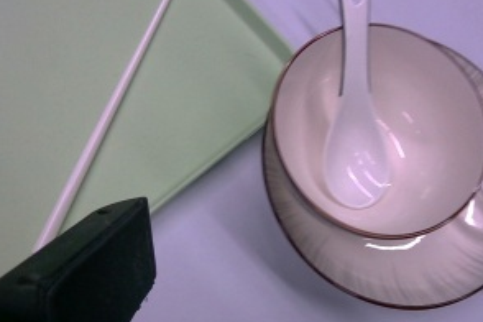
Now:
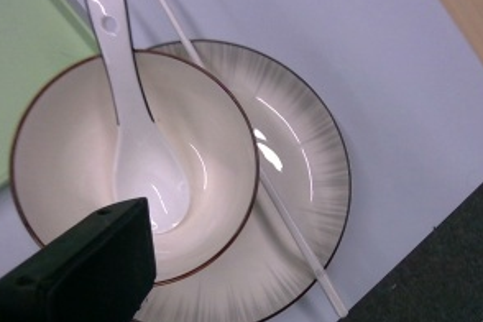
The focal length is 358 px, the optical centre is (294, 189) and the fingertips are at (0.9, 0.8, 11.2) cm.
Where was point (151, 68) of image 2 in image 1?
[375, 42]
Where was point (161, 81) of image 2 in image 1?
[385, 55]
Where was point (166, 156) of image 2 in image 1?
[373, 131]
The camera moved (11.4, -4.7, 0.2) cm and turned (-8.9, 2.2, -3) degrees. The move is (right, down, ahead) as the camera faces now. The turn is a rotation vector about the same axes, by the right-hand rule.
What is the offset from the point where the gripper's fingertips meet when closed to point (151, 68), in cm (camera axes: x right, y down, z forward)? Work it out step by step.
In image 1: (375, 42)
Lens distortion: small
With the camera's turn undone = (375, 42) rotated by (8.9, -2.2, 3) degrees = (376, -22)
Disparity in x = 376 - 151 = 225 px
Pixels from centre = 376 - 294 = 82 px
Depth = (focal length × move right - pixels from centre × move ahead) / disparity = (358 × 11.4 - 82 × 0.2) / 225 = (4081.2 - 16.4) / 225 = 4064.8 / 225 = 18.1 cm
Right of the camera = (x - centre x) × depth / focal length = (151 - 294) × 18.1 / 358 = -7.2 cm
Down from the camera = (y - centre y) × depth / focal length = (68 - 189) × 18.1 / 358 = -6.1 cm
From the fingertips = (right, down, depth) - fingertips = (-7.2, -6.1, 18.1) - (0.9, 0.8, 11.2) = (-8.1, -6.9, 6.9) cm
Between the fingers? no
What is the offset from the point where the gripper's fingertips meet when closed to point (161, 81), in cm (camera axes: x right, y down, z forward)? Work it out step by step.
In image 1: (385, 55)
Lens distortion: small
With the camera's turn undone = (385, 55) rotated by (8.9, -2.2, 3) degrees = (385, -6)
Disparity in x = 385 - 161 = 224 px
Pixels from centre = 385 - 294 = 91 px
Depth = (focal length × move right - pixels from centre × move ahead) / disparity = (358 × 11.4 - 91 × 0.2) / 224 = (4081.2 - 18.2) / 224 = 4063 / 224 = 18.1 cm
Right of the camera = (x - centre x) × depth / focal length = (161 - 294) × 18.1 / 358 = -6.7 cm
Down from the camera = (y - centre y) × depth / focal length = (81 - 189) × 18.1 / 358 = -5.5 cm
From the fingertips = (right, down, depth) - fingertips = (-6.7, -5.5, 18.1) - (0.9, 0.8, 11.2) = (-7.6, -6.3, 6.9) cm
Between the fingers? no
